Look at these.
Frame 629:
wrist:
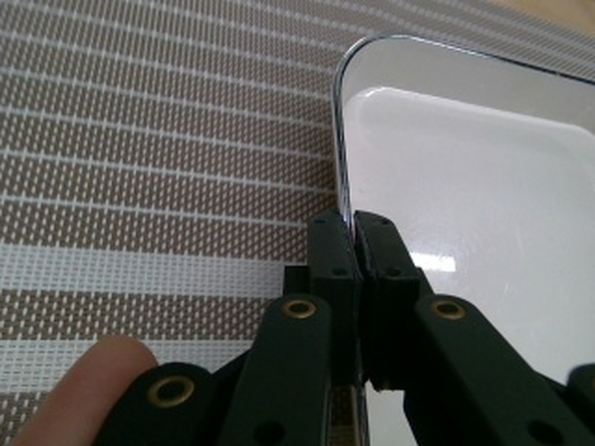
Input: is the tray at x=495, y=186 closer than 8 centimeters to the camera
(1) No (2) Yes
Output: (1)
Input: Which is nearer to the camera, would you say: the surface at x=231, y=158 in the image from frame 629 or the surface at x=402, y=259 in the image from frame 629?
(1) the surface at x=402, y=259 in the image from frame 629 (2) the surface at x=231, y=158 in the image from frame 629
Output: (1)
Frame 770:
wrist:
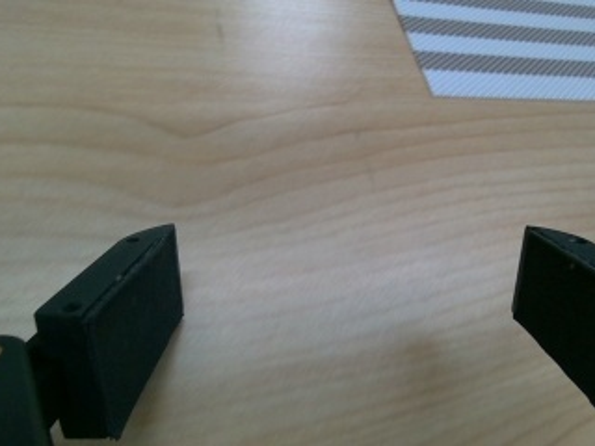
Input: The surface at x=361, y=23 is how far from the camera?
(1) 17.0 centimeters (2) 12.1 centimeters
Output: (1)
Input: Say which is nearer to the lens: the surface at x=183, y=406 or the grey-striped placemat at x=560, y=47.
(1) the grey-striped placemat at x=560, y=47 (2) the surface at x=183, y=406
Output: (2)
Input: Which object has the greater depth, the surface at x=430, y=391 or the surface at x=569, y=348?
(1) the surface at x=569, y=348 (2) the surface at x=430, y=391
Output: (2)
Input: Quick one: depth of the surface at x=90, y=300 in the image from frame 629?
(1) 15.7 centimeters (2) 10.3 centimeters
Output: (2)
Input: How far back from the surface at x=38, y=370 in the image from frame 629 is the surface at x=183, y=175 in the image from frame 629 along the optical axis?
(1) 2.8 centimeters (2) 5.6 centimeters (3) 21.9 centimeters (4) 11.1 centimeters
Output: (1)
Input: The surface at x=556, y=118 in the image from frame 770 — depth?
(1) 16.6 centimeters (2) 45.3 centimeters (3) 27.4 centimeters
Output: (1)
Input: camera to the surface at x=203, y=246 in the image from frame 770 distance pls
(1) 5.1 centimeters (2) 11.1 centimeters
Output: (2)
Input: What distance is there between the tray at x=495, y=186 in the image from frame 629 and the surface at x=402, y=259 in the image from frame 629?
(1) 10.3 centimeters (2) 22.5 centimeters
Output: (1)
